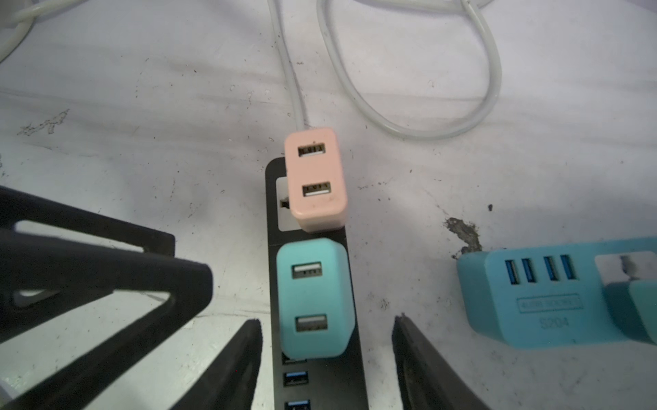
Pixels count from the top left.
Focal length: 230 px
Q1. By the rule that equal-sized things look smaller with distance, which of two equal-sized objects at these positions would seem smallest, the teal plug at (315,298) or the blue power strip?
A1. the blue power strip

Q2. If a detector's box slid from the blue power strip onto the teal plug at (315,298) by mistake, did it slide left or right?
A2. left

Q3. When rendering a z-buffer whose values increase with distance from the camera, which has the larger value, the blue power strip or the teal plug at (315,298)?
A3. the blue power strip

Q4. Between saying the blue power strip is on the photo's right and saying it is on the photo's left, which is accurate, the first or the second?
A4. the first

